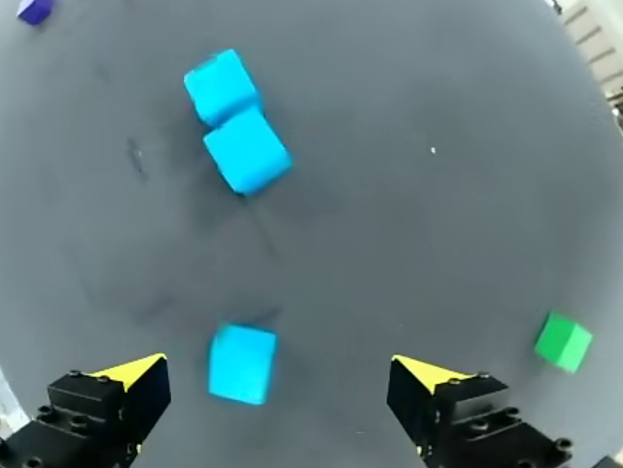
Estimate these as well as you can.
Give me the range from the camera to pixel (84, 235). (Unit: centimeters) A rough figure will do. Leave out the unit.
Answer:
17
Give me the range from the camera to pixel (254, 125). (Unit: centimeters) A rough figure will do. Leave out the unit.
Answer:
14
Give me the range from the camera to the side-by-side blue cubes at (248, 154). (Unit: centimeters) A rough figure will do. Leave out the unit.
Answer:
14
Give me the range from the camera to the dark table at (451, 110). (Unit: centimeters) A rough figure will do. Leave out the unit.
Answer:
16
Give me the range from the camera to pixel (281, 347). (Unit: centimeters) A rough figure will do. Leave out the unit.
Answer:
17
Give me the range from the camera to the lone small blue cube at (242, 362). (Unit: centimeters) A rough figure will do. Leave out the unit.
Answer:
14
